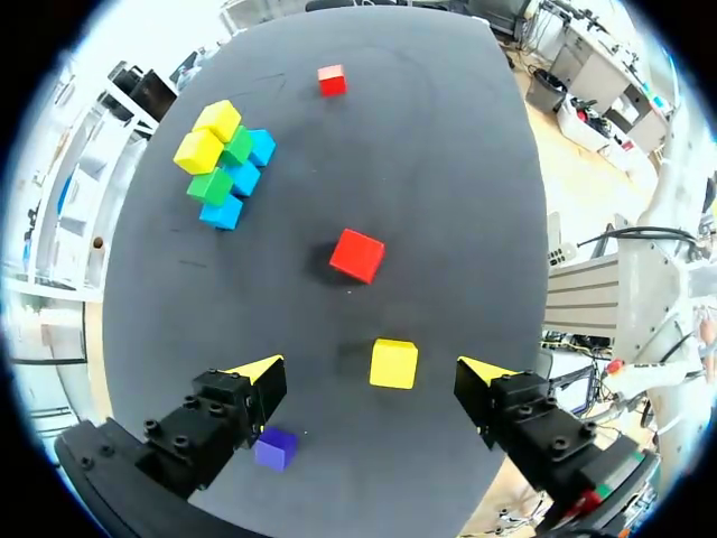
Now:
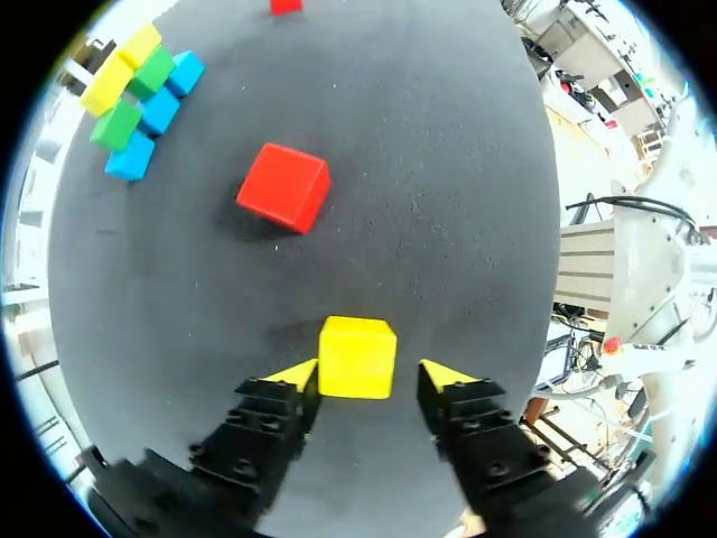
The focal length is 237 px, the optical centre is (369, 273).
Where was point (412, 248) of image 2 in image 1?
[436, 294]
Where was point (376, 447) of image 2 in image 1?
[407, 436]
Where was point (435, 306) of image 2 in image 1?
[451, 332]
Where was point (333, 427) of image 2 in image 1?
[377, 418]
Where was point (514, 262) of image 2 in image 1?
[509, 301]
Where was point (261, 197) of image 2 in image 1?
[345, 263]
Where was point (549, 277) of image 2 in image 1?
[539, 311]
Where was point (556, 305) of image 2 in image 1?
[579, 337]
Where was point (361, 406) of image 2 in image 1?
[398, 401]
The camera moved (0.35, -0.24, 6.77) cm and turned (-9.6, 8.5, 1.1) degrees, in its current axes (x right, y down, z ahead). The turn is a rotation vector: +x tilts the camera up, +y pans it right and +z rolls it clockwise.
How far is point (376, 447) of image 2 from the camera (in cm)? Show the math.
Same point in image 1: (407, 436)
Lens distortion: too large to triangulate
Depth ≈ 12.2 cm
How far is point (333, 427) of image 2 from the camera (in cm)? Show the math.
Same point in image 1: (377, 418)
Lens distortion: too large to triangulate
Depth ≈ 12.0 cm
